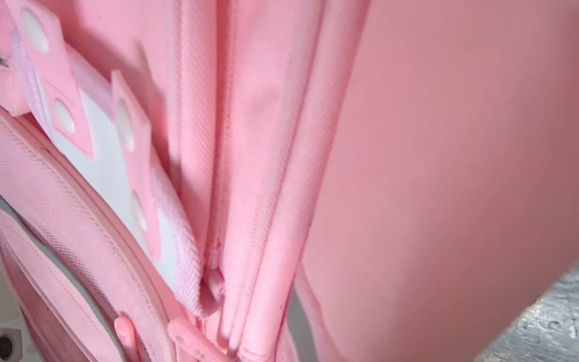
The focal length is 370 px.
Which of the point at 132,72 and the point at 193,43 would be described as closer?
the point at 193,43

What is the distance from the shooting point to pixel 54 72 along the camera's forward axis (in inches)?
5.44

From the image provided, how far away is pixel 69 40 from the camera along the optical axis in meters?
0.128

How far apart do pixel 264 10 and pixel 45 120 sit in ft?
0.442

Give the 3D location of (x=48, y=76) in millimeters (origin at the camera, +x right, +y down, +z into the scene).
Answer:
(-84, -33, 144)

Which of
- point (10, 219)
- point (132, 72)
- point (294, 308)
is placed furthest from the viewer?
point (10, 219)

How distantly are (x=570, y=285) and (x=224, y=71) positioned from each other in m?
0.166

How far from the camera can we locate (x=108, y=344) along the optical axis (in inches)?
8.74

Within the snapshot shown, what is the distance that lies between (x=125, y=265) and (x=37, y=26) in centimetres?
8.4

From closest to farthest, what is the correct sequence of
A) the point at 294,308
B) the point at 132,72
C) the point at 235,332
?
the point at 294,308 < the point at 132,72 < the point at 235,332

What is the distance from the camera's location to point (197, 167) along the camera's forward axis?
99mm

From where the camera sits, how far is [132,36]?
10.3 centimetres

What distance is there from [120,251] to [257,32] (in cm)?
11.4

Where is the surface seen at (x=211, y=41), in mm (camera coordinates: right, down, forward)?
(-17, -28, 86)

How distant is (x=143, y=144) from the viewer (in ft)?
0.348

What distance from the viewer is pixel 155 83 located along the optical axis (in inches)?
3.97

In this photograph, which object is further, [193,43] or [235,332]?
[235,332]

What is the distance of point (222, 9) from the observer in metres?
0.083

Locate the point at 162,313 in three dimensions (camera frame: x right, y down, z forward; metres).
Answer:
(-0.052, 0.052, 0.155)

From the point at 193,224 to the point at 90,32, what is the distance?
0.059 m

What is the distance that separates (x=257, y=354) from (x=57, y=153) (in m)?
0.124

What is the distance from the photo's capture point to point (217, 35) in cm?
8.5

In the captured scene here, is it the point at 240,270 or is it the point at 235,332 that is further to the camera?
the point at 235,332
